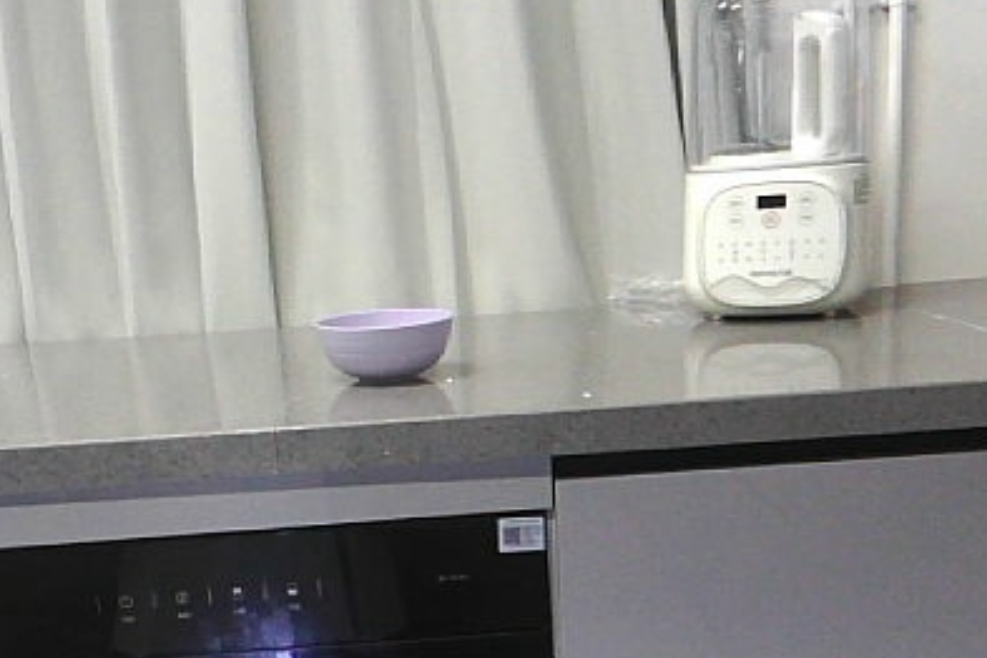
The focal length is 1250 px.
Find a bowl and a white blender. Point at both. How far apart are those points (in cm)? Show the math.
Bowl: pixel (375, 345), depth ≈ 113.6 cm
White blender: pixel (777, 184), depth ≈ 133.9 cm
Offset in the image plane ≈ 45.9 cm
Depth offset = 133.9 − 113.6 = 20.3 cm
Total distance = √(offset in the image plane² + depth offset²) = √(45.9² + 20.3²) = 50.2 cm
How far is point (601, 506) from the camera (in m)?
1.050
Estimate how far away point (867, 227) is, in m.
1.373
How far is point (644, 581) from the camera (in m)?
1.071
